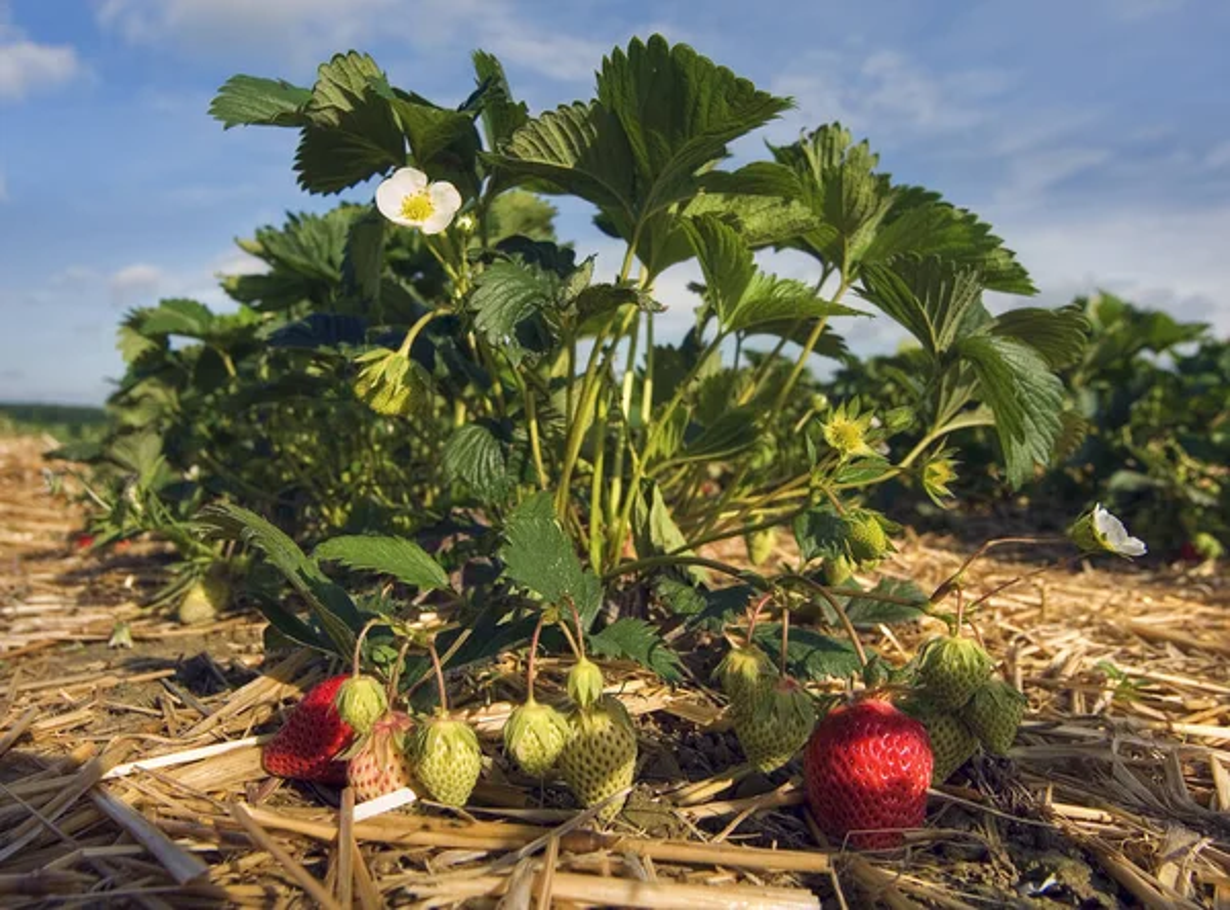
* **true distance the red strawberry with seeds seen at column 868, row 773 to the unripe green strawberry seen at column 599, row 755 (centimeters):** 7
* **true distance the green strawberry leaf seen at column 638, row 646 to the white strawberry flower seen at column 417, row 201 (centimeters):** 15
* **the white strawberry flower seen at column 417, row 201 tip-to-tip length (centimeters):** 3
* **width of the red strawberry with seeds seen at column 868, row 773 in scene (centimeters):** 3
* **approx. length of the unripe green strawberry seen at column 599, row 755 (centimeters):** 3
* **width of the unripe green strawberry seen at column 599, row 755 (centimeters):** 2
